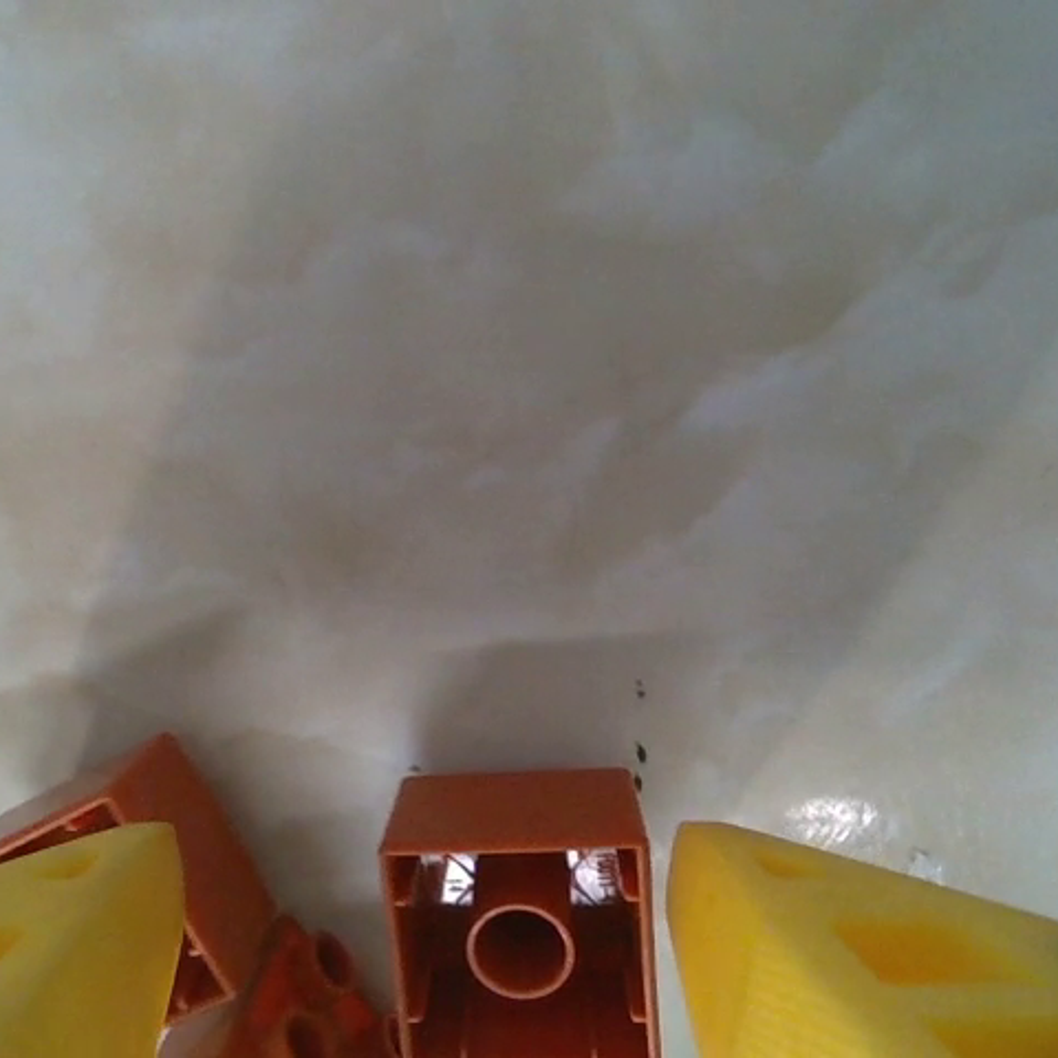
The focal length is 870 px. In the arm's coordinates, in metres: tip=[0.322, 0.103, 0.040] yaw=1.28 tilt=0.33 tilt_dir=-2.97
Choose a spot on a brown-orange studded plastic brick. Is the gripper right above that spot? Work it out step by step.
Brown-orange studded plastic brick: at (516, 876)
Spot straight below the gripper: (441, 812)
Error right in the picture: about 0.009 m
Error up in the picture: about -0.009 m
Picture right, in the arm's axes = (cos(yaw), sin(yaw)) = (cos(1.28), sin(1.28)) = (0.287, 0.958)
Picture up, in the arm's axes = (-sin(yaw), cos(yaw)) = (-0.958, 0.287)
Move = error right * picture right + error up * picture up = 0.009 * (0.287, 0.958) + (-0.009) * (-0.958, 0.287) = (0.011, 0.006) m
Target = tip + move = (0.322, 0.103) + (0.011, 0.006) = (0.333, 0.109) m
Length of the move = sqrt(0.011^2 + 0.006^2) = 0.013 m
Lined up (within 0.02 m)? 0.013 < 0.02, so yes
